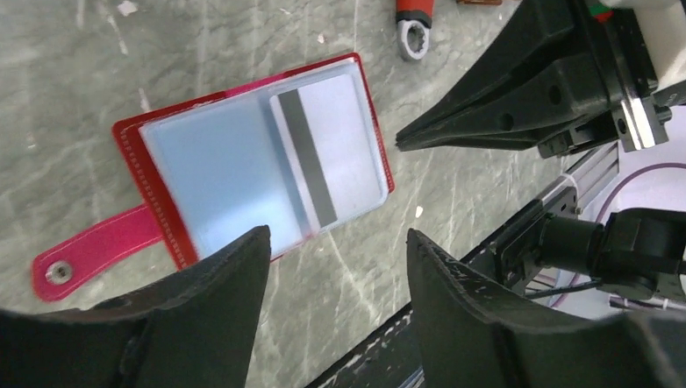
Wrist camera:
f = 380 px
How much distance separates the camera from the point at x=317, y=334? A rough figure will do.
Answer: Approximately 27 centimetres
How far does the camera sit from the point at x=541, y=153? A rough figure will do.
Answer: Approximately 22 centimetres
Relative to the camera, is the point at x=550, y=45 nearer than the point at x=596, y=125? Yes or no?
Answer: Yes
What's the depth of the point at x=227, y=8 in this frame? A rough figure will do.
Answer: Approximately 21 centimetres
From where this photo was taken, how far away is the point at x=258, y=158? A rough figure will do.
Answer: Approximately 21 centimetres
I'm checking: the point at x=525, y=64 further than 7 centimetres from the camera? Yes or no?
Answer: Yes
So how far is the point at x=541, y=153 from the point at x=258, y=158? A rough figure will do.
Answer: Approximately 16 centimetres
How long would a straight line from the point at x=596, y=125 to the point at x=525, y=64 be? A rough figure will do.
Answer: Approximately 5 centimetres
